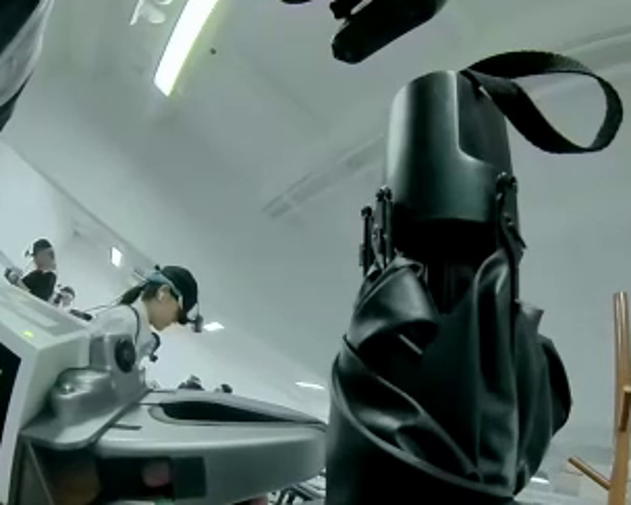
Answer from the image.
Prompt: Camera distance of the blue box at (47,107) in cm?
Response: I'd need a view that shows the blue box, and this one doesn't.

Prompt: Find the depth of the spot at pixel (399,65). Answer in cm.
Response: 205 centimetres

